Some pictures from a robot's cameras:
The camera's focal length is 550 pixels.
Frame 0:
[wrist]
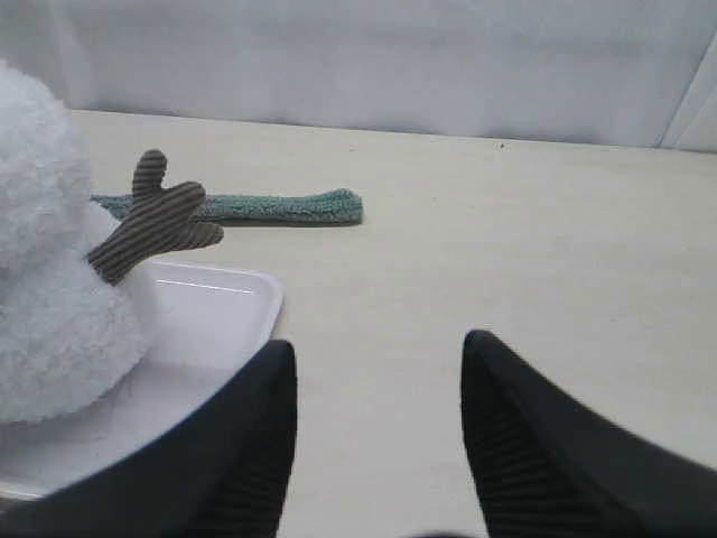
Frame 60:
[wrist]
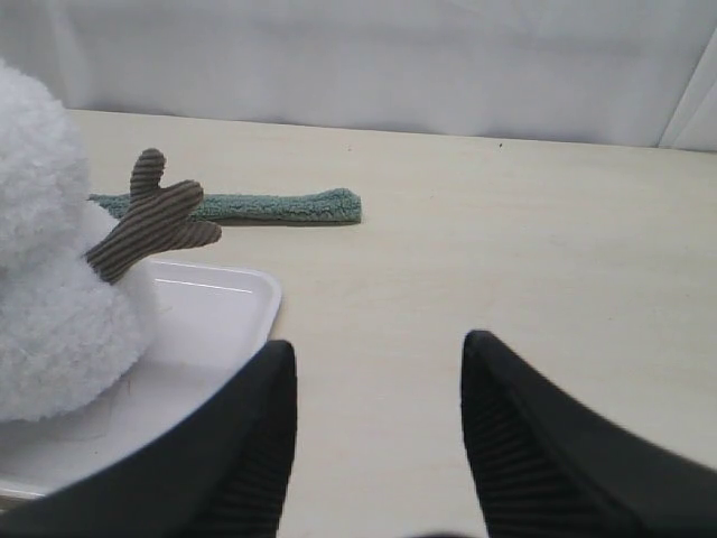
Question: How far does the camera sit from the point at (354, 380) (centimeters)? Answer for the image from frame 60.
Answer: 37.2

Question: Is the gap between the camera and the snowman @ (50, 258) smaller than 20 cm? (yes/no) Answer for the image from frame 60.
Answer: No

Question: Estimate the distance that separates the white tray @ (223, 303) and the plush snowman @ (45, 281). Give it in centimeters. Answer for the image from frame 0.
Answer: 17.2

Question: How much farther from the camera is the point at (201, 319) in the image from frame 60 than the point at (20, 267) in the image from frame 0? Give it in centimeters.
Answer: 15.9

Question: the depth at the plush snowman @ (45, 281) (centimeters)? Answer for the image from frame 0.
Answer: 25.9

